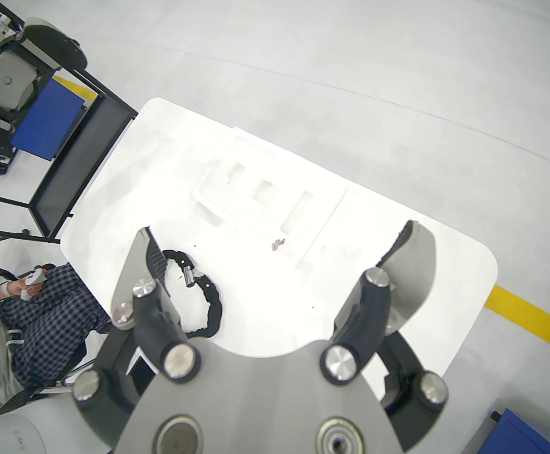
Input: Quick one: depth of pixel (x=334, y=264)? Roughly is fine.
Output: about 0.43 m
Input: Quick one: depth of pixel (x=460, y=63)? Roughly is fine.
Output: about 1.02 m
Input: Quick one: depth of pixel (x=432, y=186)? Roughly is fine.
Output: about 0.96 m
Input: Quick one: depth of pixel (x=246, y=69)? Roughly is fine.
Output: about 1.37 m
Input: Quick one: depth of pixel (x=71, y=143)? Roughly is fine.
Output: about 1.05 m
